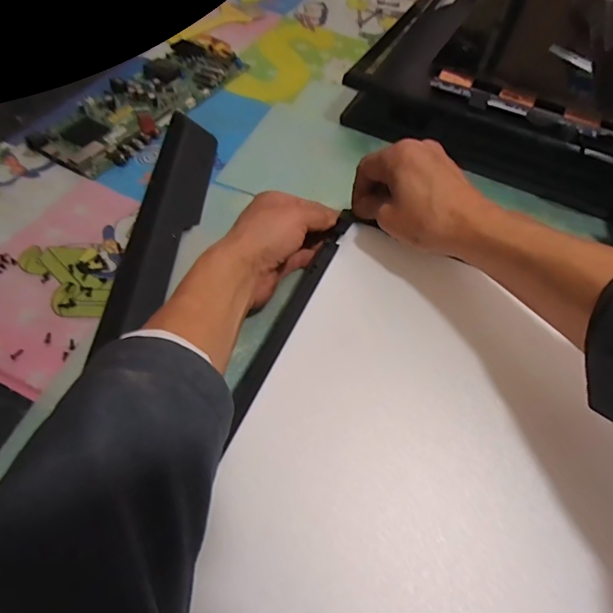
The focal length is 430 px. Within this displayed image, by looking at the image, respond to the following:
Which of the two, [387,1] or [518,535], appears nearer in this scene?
[518,535]

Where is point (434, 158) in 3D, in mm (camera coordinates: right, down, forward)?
(97, -112, 323)

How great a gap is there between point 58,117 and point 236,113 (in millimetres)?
208

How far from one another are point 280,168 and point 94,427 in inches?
14.99

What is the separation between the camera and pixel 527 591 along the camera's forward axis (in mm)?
263

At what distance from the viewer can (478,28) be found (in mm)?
1229

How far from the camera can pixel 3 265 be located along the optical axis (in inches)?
15.34

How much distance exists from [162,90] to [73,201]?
0.680ft

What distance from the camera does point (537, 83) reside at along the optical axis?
4.466 ft

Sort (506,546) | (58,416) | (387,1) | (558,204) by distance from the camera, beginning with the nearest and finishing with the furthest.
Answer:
(58,416)
(506,546)
(558,204)
(387,1)

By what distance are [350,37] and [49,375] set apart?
633 millimetres

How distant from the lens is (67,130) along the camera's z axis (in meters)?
0.490

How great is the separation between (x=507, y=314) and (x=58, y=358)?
36.0 cm

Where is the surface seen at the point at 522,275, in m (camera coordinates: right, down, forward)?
(0.138, -0.020, 0.274)

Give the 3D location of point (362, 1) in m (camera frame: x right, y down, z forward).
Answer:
(0.096, -0.523, 0.734)

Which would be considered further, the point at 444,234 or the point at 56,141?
the point at 56,141

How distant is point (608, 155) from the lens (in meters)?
0.421

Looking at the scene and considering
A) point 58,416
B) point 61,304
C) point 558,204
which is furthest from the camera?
point 558,204

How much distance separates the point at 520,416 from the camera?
305mm

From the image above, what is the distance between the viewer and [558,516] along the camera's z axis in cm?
27.4

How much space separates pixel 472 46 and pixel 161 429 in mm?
1454

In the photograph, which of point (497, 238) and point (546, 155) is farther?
point (546, 155)

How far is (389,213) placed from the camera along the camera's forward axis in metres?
0.337
